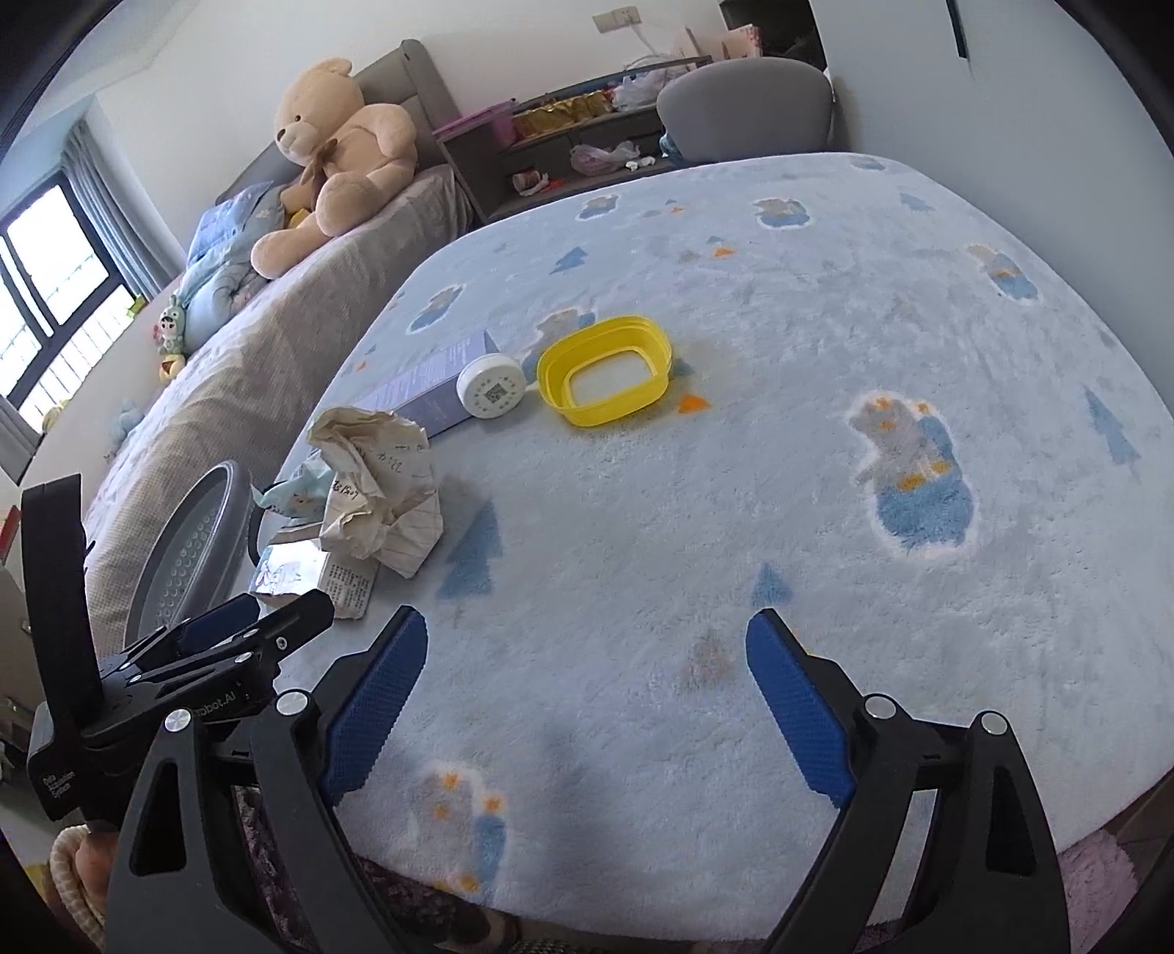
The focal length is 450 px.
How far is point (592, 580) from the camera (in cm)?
17.6
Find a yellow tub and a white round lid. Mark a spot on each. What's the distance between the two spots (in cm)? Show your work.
Yellow tub: pixel (606, 368), depth ≈ 25.5 cm
White round lid: pixel (490, 386), depth ≈ 24.3 cm
Offset in the image plane ≈ 6.6 cm
Depth offset = 25.5 - 24.3 = 1.2 cm
Total distance = sqrt(offset in the image plane^2 + depth offset^2) = sqrt(6.6^2 + 1.2^2) = 6.7 cm
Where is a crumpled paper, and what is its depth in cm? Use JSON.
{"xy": [382, 492], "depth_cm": 18.8}
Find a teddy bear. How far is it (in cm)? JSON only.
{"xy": [334, 158], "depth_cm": 110.6}
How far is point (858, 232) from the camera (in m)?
0.270
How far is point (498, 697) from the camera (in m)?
0.158
